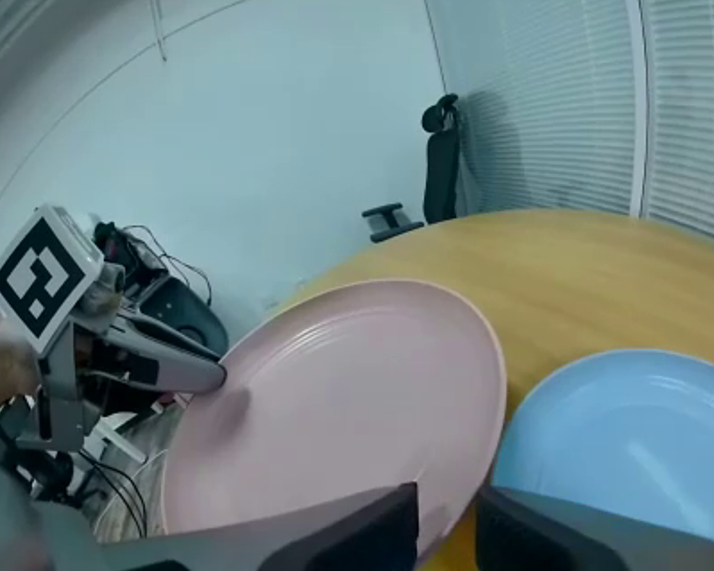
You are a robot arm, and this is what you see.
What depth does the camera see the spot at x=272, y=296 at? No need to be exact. approximately 1.94 meters
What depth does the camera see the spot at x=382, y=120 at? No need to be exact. approximately 1.57 meters
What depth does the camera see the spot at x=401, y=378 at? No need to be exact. approximately 0.16 meters
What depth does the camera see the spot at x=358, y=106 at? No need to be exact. approximately 1.54 meters
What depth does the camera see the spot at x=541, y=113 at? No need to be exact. approximately 0.77 meters
